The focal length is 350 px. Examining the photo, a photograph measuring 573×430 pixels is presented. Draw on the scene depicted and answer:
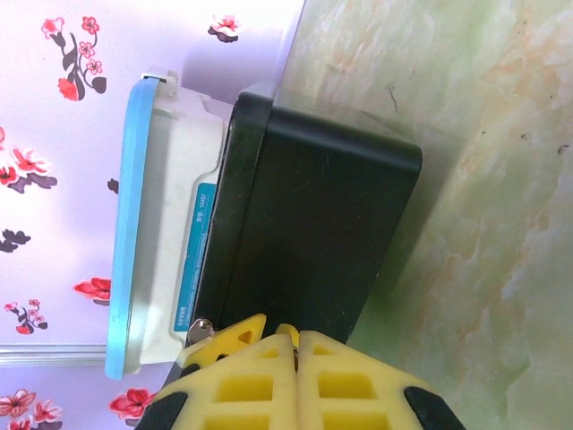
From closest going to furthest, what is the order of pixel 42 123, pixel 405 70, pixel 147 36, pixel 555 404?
pixel 555 404
pixel 405 70
pixel 147 36
pixel 42 123

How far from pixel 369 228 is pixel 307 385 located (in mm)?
107

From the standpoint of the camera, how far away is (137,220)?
0.30 meters

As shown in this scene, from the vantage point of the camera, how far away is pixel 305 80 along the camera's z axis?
1.425 ft

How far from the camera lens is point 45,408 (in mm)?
727

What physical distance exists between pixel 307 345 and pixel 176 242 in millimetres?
290

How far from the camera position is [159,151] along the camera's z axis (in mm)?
299

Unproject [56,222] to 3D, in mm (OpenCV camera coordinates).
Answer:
(-420, 12, 625)

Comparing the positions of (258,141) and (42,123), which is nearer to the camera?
(258,141)

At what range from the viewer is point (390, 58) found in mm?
266

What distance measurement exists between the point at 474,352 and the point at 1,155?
2.211ft

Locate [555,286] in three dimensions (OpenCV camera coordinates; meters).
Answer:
(0.107, 0.028, 0.138)

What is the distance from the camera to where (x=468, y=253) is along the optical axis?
0.18 m

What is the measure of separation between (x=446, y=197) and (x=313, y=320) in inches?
4.00

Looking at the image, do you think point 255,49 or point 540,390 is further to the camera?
point 255,49

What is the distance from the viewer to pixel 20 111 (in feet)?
1.67

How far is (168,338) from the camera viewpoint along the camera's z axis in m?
0.39
